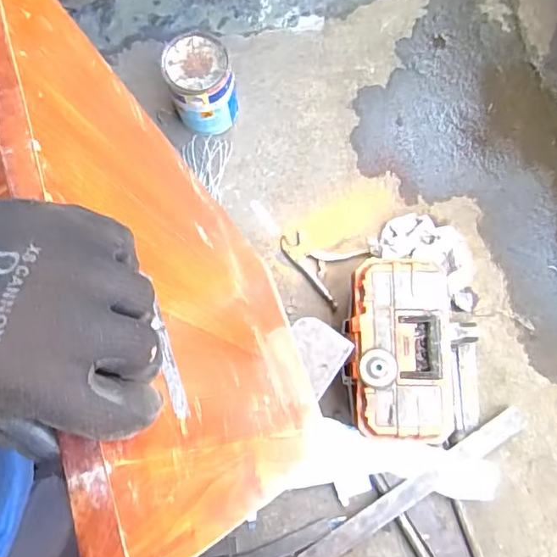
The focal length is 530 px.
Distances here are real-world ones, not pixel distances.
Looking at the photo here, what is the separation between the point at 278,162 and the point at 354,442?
0.750 metres

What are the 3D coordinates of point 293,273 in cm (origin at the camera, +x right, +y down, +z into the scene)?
(3.9, -1.3, 134.9)

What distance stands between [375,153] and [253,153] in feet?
1.078

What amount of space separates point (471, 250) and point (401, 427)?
53.8 cm

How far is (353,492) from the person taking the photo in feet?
4.014

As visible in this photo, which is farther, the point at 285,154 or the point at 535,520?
the point at 285,154

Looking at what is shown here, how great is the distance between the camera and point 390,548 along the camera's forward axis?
3.938ft

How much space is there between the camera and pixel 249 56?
4.923 feet

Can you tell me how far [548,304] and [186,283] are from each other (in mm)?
1167

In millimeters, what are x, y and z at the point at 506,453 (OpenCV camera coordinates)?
(536, 412, 1238)

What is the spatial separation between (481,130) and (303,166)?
19.51 inches

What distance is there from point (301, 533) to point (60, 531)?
2.454 ft

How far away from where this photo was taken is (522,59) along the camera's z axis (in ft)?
4.887

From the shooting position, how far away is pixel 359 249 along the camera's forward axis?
1.350m

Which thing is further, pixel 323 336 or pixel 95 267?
pixel 323 336

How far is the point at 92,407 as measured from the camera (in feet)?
0.673

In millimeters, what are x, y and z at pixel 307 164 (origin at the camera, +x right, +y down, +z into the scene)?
(78, -310, 1432)

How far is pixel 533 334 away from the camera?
1315 mm

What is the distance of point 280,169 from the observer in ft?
4.699

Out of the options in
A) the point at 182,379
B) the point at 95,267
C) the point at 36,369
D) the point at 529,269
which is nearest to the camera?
the point at 36,369

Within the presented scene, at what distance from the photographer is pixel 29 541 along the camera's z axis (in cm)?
53.4

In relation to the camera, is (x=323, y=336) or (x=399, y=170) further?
(x=399, y=170)

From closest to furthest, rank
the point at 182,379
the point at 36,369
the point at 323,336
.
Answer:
the point at 36,369
the point at 182,379
the point at 323,336
